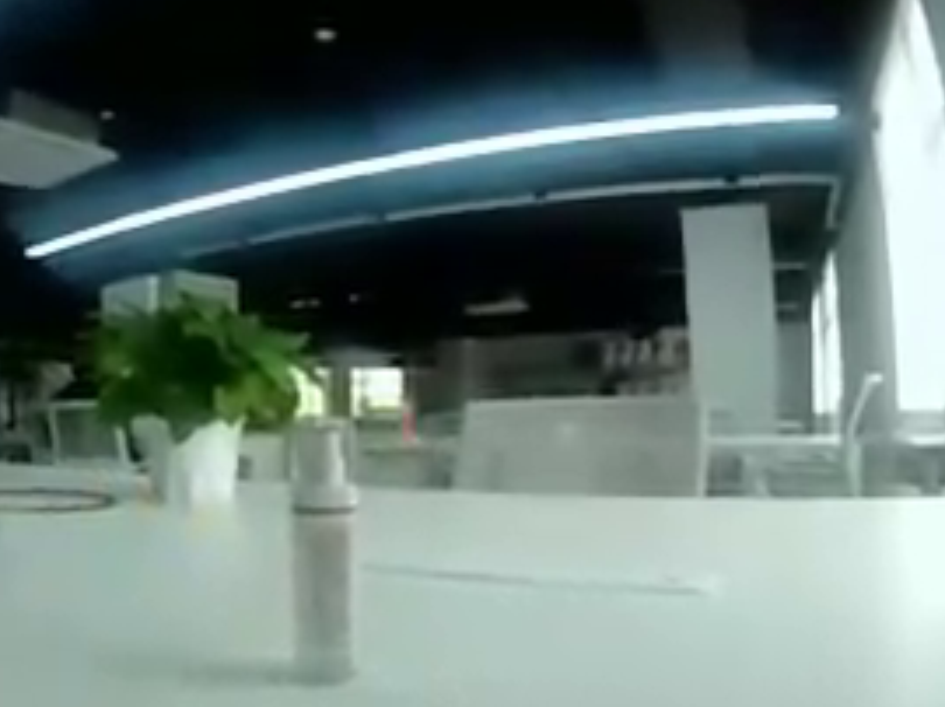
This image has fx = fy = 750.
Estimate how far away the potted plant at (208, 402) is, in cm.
111.0
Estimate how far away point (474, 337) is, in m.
5.399
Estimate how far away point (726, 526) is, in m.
0.795
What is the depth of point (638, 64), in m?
3.354
